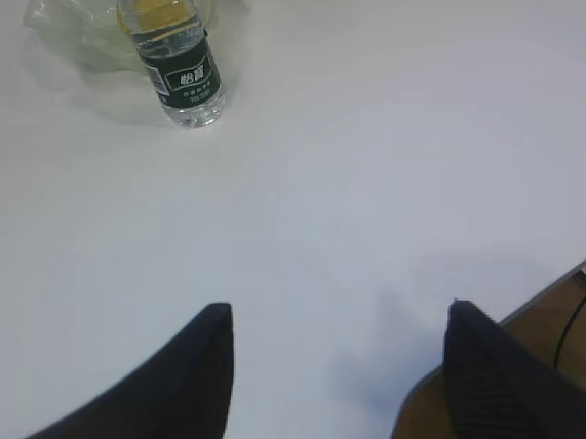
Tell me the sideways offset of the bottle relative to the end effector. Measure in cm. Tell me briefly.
Close to 13.5 centimetres to the left.
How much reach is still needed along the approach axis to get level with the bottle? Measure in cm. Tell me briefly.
31.5 centimetres.
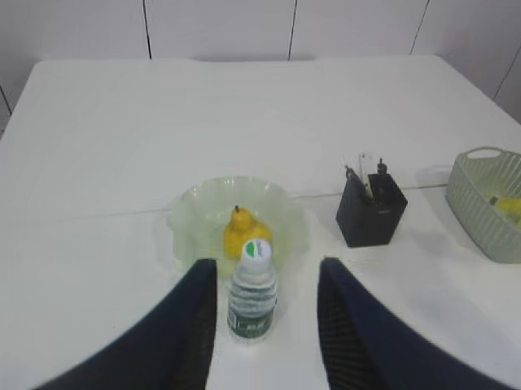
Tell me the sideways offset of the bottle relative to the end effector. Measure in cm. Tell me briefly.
Close to 1.4 centimetres to the left.
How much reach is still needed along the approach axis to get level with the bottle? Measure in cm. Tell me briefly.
27.6 centimetres.
